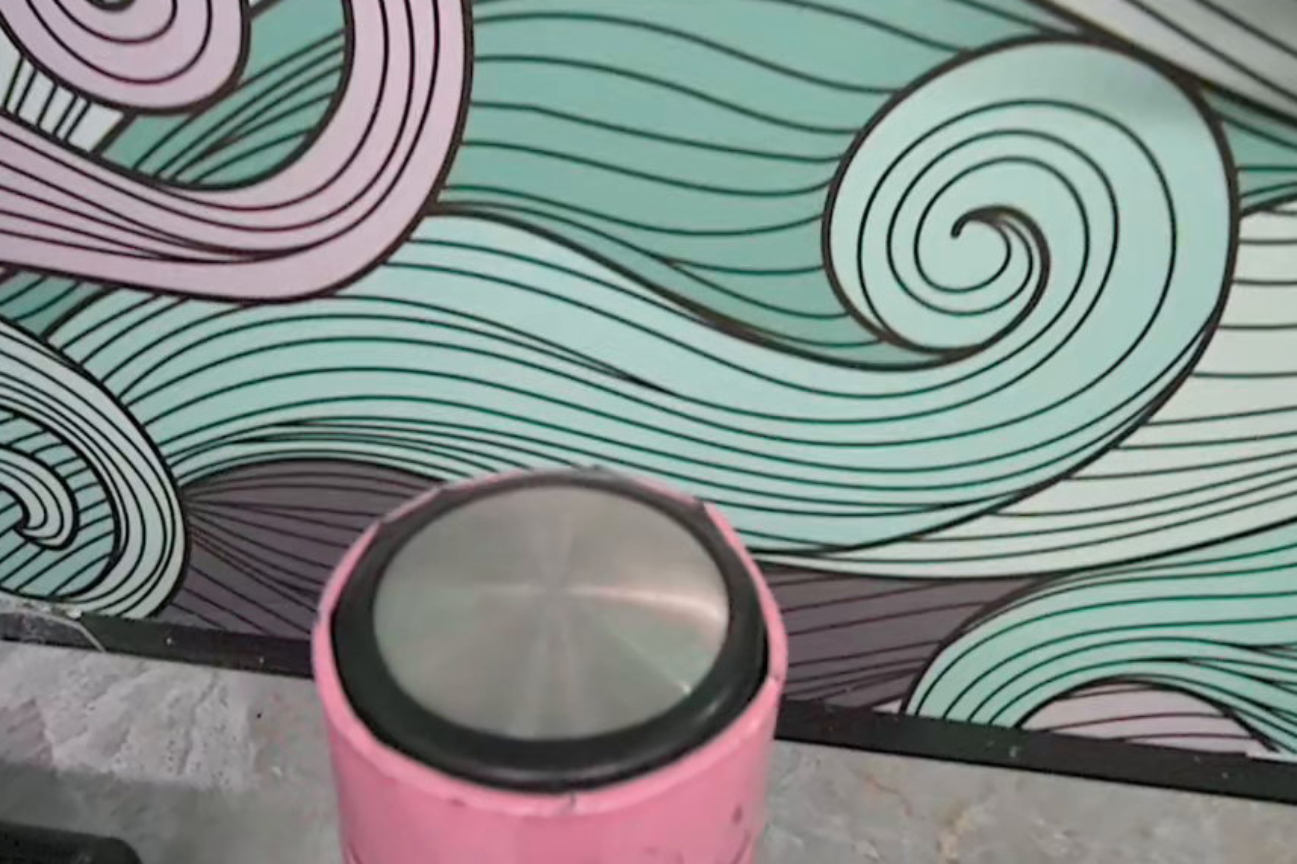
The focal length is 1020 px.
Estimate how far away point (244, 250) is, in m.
0.38
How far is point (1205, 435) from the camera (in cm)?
37.7
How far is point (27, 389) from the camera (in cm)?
41.6
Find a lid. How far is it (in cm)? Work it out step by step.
Position in the image: (551, 633)
Endpoints: (336, 667), (755, 597)
Span in the image = √((755 − 336)² + (667 − 597)²) = 425 px
Actual span ≈ 5.7 cm
Distance from the camera = focal length × actual span ÷ span in the image = 1020 × 5.7 ÷ 425 = 13.7 cm
